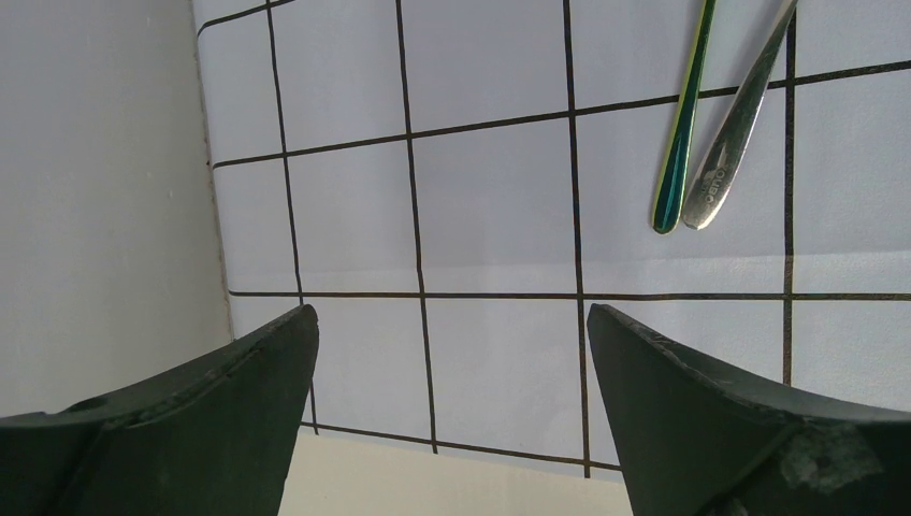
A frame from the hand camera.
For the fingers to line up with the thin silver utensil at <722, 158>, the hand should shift 10.8 centimeters to the right.
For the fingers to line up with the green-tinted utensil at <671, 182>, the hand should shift 9.2 centimeters to the right.
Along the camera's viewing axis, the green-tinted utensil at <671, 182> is 19.3 centimeters out.
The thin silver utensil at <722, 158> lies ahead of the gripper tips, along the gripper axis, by 6.7 centimeters.
